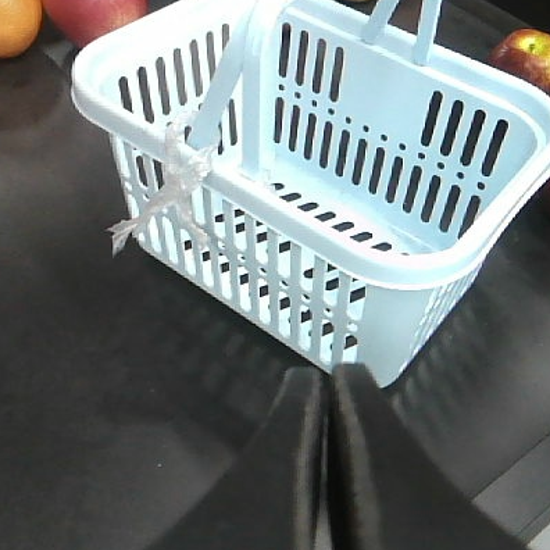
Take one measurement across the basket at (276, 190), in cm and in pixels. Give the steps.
True size ≈ 25.0 cm
Endpoints: (162, 262), (479, 63)
Size in pixels = sqrt((479 - 162)^2 + (262 - 63)^2) = 374 px
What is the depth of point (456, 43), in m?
0.772
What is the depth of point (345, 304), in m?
0.369
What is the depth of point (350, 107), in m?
0.508
